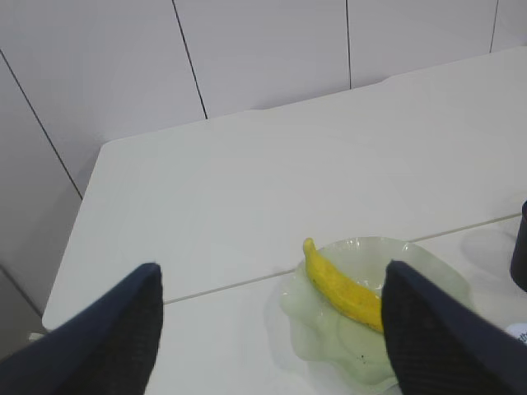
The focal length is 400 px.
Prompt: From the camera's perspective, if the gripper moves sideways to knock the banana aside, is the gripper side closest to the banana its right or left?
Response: right

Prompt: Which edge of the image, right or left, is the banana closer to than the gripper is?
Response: right

